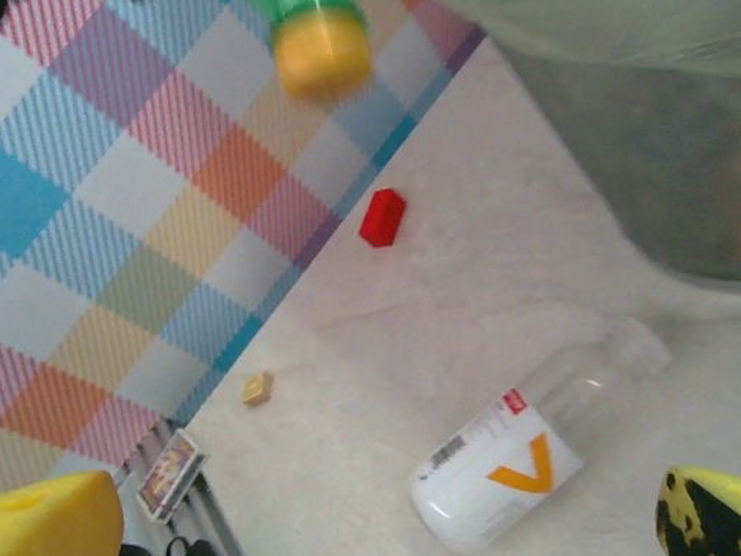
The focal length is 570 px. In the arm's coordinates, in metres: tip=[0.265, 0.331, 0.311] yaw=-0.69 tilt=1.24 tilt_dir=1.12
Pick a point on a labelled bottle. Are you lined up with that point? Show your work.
Labelled bottle: pixel (500, 464)
Where the gripper would land, going straight down: below the image
Gap right in the image ≈ -0.078 m
Gap up in the image ≈ 0.108 m
Image right, in the arm's axes = (cos(yaw), sin(yaw)) = (cos(-0.69), sin(-0.69)) = (0.771, -0.637)
Image up, in the arm's axes = (-sin(yaw), cos(yaw)) = (0.637, 0.771)
Move = gap right · image right + gap up · image up = -0.078 · (0.771, -0.637) + 0.108 · (0.637, 0.771) = (0.009, 0.133) m
Goal = tip + move = (0.265, 0.331) + (0.009, 0.133) = (0.274, 0.464) m
Length of the move = √(0.009² + 0.133²) = 0.133 m
Lined up (within 0.02 m)? 0.133 ≥ 0.02, so no
